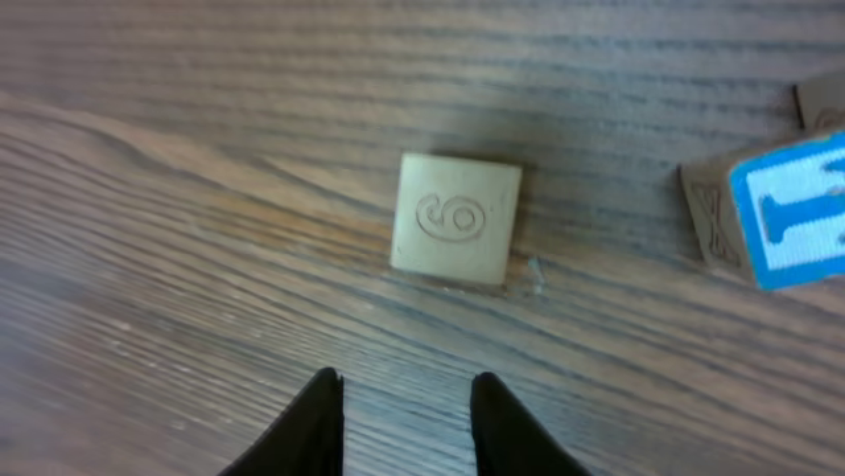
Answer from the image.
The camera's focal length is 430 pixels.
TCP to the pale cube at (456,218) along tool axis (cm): 3
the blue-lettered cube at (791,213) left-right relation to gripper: right
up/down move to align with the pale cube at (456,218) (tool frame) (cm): up 3
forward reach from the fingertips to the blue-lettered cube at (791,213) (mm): 14
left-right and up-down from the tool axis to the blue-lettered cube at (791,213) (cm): right 8; up 4
